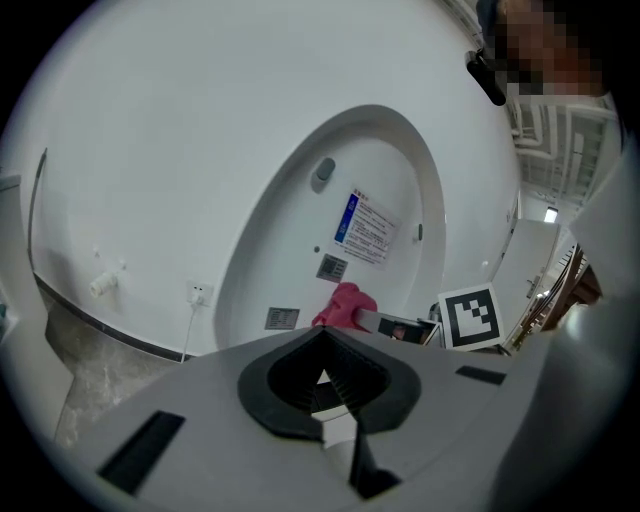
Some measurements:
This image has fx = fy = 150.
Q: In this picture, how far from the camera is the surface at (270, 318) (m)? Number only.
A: 0.205
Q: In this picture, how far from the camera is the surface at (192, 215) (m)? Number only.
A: 0.296
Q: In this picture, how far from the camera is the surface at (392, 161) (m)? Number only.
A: 0.248
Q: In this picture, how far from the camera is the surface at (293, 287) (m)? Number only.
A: 0.212
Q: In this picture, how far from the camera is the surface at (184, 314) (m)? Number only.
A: 0.373
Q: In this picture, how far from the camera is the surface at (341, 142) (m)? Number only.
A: 0.193
